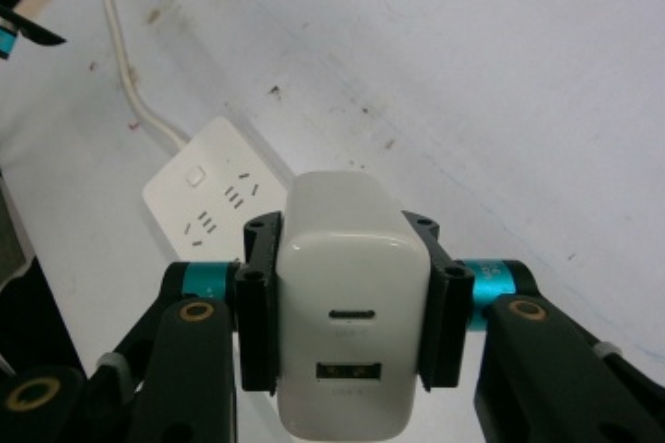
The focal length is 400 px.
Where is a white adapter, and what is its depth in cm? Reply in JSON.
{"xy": [353, 253], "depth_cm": 7.6}
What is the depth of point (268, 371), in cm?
8.2
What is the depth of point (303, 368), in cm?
8.4
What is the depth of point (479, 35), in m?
0.27
